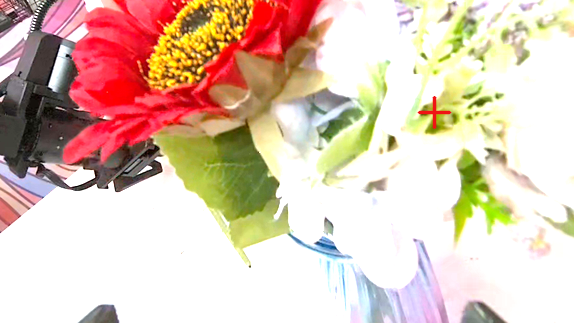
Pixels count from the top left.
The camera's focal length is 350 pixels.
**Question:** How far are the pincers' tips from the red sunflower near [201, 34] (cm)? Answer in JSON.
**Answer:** {"value_cm": 7.9}

